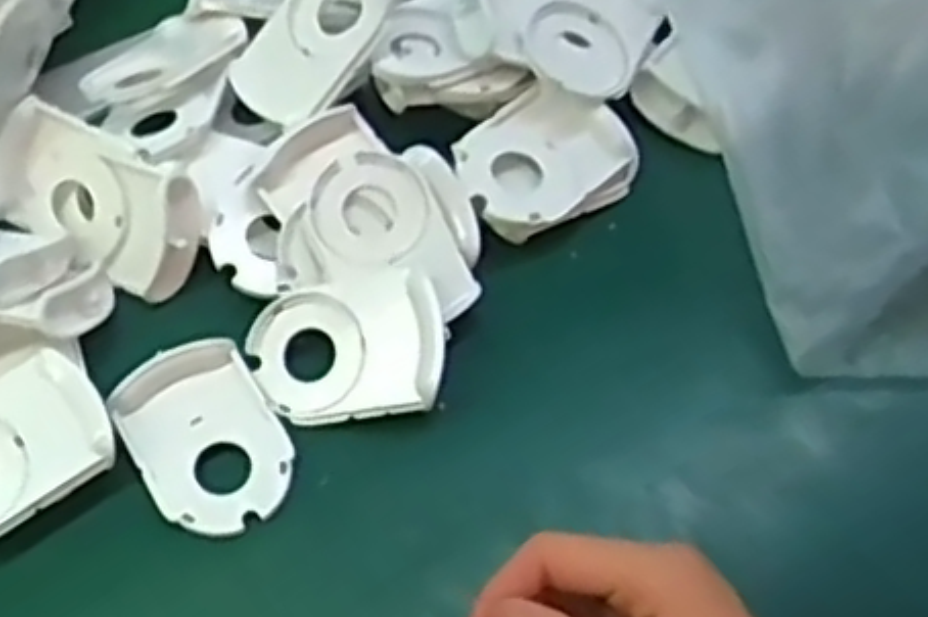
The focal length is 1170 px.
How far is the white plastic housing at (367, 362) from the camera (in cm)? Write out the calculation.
Opposite edges: (244, 346), (445, 346)
Physical span ≈ 8.3 cm
Apparent span = 445 - 244 = 201 px
Distance from the camera = focal length × physical span / apparent span = 1170 × 8.3 / 201 = 48.3 cm
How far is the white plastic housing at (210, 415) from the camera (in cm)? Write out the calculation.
Opposite edges: (146, 361), (242, 532)
Physical span ≈ 8.0 cm
Apparent span = √((242 - 146)² + (532 - 361)²) = 196 px
Distance from the camera = focal length × physical span / apparent span = 1170 × 8.0 / 196 = 47.8 cm
